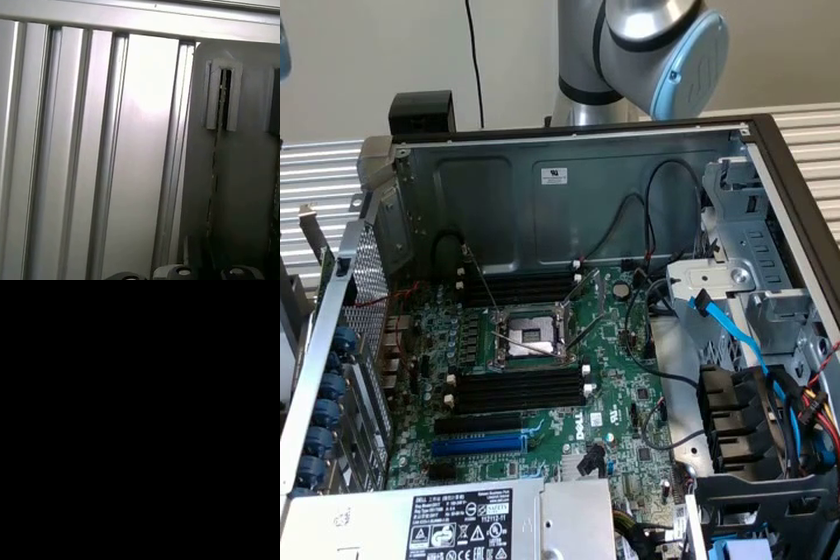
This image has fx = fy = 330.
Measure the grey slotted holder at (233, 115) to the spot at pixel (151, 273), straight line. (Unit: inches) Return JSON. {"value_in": 4.5}
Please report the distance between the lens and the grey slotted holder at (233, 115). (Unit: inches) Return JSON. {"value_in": 6.1}
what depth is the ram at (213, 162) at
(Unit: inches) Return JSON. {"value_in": 7.0}
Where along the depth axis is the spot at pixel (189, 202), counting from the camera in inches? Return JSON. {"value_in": 7.2}
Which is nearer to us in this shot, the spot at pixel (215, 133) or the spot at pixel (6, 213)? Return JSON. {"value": "spot at pixel (215, 133)"}
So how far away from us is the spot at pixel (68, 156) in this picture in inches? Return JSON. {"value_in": 8.2}
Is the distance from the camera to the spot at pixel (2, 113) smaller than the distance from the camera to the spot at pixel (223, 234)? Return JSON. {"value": false}
